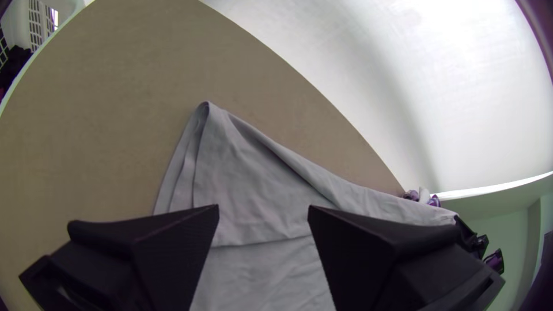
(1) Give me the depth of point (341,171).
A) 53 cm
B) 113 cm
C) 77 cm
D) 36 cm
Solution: D
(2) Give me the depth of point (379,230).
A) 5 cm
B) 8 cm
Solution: A
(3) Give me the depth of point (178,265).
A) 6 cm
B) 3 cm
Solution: A
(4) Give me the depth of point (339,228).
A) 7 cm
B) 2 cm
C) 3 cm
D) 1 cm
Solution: A
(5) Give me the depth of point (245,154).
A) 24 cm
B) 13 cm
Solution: A
